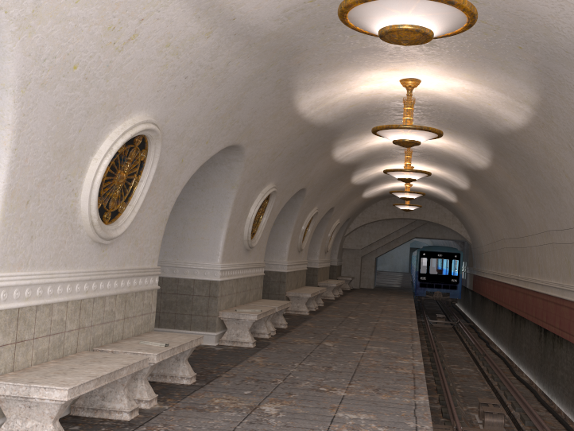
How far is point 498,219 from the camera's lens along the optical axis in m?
18.6

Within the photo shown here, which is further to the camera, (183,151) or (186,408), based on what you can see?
(183,151)

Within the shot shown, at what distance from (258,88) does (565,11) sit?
11.7 feet

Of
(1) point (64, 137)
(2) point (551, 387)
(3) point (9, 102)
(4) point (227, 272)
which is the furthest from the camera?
(2) point (551, 387)

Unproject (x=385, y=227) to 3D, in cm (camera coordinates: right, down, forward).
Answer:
(417, 49, 2974)

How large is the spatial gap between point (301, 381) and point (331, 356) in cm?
212

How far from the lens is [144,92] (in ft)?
20.2

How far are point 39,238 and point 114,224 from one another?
1.20 meters

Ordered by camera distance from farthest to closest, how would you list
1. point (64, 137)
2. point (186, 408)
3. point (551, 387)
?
point (551, 387) > point (186, 408) > point (64, 137)

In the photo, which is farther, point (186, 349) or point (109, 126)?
point (186, 349)

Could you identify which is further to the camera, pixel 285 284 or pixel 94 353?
pixel 285 284

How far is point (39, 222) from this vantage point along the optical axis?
5.47 metres

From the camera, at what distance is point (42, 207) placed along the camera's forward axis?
5466mm

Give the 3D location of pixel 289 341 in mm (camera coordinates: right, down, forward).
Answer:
(50, 2085, 11730)

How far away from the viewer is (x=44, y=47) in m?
4.60

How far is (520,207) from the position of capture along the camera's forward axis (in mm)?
14680

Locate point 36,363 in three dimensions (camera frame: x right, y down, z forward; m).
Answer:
(-1.94, 1.15, 5.64)

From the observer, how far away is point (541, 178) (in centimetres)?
1149

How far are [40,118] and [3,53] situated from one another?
2.35ft

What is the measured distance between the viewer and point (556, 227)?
12184mm

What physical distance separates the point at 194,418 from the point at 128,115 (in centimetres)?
269

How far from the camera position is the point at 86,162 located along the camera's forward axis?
5.90 metres

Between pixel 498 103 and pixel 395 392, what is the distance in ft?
14.3
